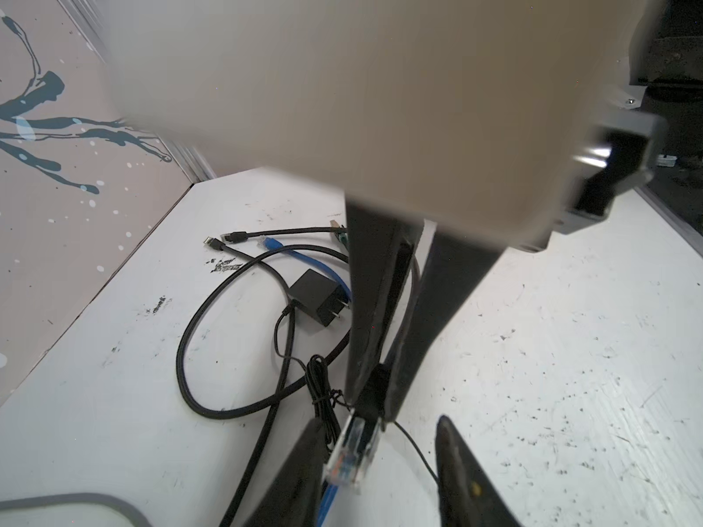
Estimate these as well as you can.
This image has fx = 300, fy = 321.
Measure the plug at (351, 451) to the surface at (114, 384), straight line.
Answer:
Close to 34.9 centimetres.
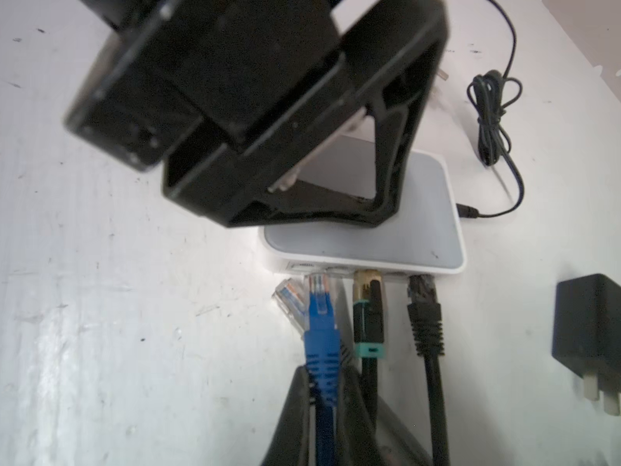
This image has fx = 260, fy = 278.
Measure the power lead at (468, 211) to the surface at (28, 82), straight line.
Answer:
Close to 24.4 centimetres.
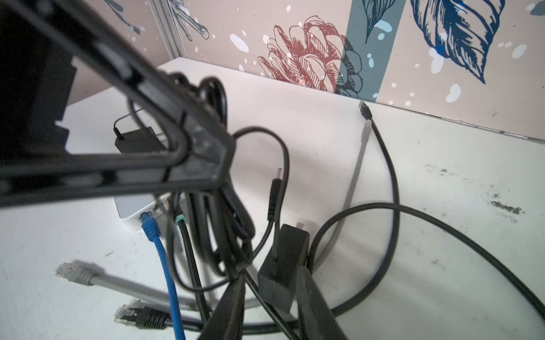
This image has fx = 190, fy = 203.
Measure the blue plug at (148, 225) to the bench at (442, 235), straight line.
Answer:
Close to 30.8 centimetres.
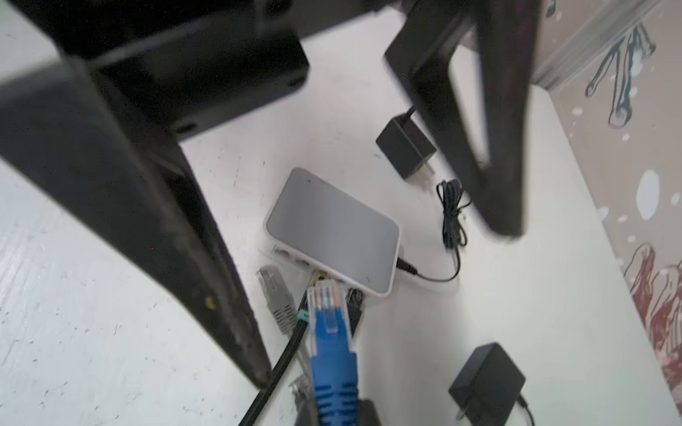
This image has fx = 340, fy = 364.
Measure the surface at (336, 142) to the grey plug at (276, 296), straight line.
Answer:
Close to 16.0 centimetres.
